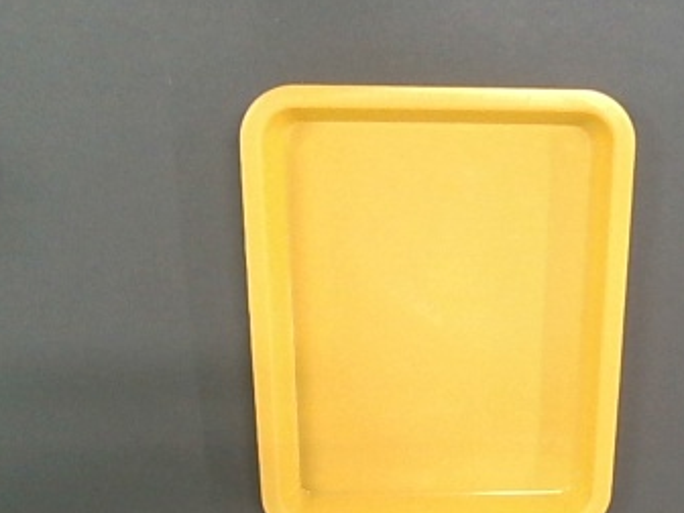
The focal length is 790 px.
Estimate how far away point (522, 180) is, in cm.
56.6
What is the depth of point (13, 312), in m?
0.58
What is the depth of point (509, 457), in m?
0.62
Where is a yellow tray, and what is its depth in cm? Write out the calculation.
Position in the image: (436, 314)
Edges: (249, 313), (623, 313)
Size in pixels = 623 - 249 = 374 px
Physical size ≈ 26.6 cm
Distance = focal length * physical size / size in pixels = 790 * 26.6 / 374 = 56.2 cm
